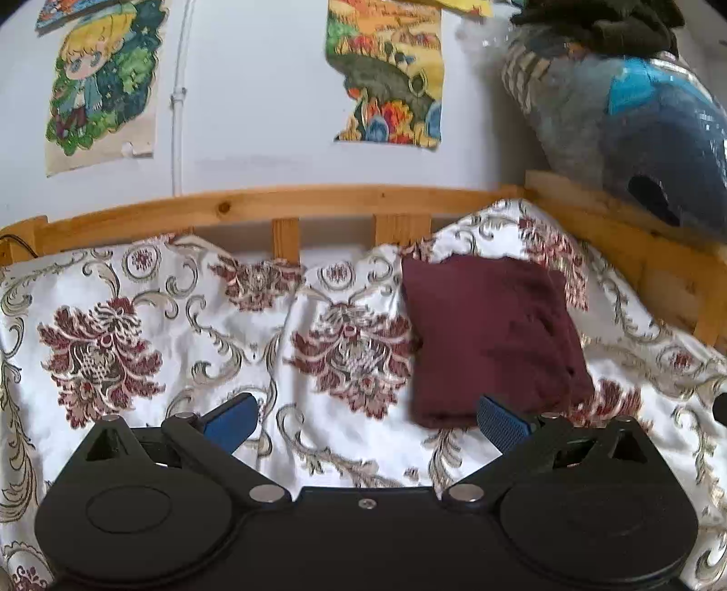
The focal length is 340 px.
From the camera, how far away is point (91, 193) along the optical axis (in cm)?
45.4

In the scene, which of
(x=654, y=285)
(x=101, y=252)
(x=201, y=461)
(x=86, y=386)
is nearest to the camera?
(x=201, y=461)

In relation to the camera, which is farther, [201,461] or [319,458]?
[319,458]

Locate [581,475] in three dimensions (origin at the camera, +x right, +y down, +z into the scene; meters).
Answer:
(0.048, 0.036, 0.058)

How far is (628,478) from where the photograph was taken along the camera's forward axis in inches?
2.03

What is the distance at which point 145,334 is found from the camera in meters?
0.36

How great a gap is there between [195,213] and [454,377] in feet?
1.55

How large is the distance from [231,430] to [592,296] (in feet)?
1.88

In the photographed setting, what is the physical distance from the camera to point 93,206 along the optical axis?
46.5 cm

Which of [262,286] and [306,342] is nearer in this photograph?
[306,342]

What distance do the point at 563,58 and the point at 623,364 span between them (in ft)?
1.78

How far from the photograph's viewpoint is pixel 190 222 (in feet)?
1.64

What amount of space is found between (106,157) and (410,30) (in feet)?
2.19

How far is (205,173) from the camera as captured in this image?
1.752ft

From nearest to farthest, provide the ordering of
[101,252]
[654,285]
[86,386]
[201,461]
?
[201,461], [86,386], [101,252], [654,285]

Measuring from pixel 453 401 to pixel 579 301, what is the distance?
1.022 ft

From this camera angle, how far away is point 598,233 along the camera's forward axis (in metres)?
0.53

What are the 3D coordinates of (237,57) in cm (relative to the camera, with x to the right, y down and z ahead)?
(-24.1, -47.3, 46.1)

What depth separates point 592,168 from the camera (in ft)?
1.51

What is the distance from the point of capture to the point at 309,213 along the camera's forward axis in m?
0.57

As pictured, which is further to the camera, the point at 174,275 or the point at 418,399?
the point at 174,275

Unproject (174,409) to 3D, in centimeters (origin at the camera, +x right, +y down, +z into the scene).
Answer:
(-20.5, 10.3, 30.6)

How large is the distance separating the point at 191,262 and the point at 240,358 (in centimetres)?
20.1
